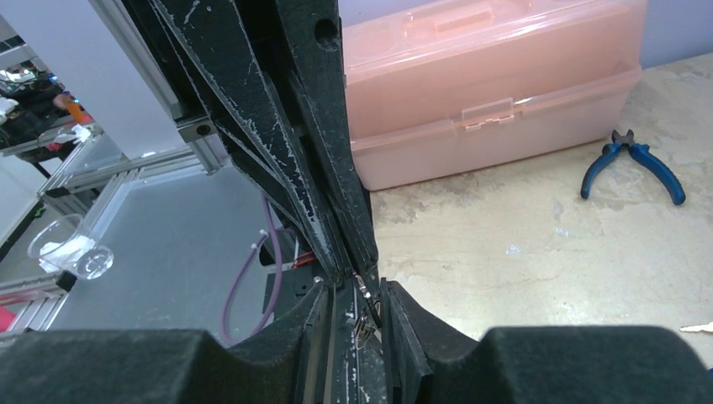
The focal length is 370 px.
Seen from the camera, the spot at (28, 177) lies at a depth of 236 centimetres.
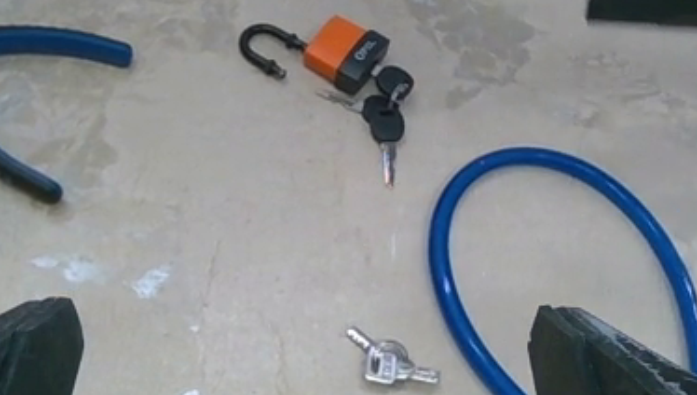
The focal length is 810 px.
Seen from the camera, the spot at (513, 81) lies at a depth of 57 centimetres.
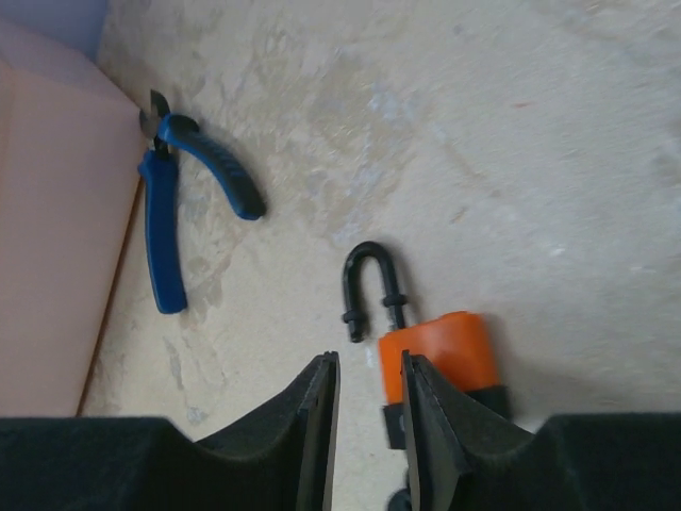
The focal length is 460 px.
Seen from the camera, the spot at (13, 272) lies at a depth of 33 centimetres.
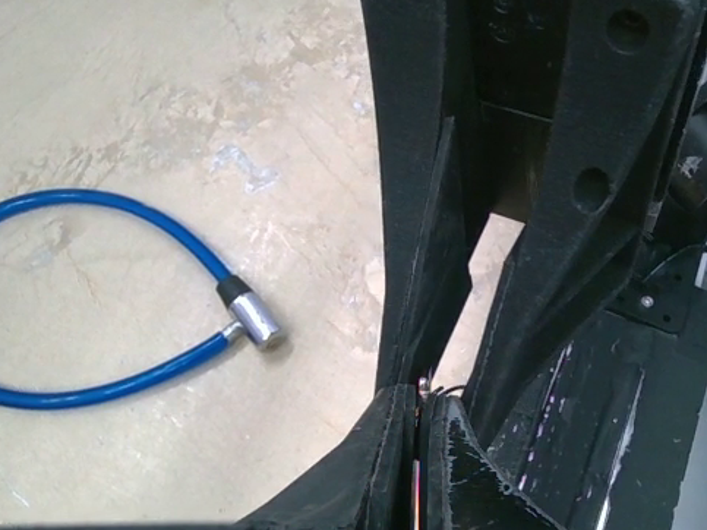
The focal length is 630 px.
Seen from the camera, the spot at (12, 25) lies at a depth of 62 centimetres.
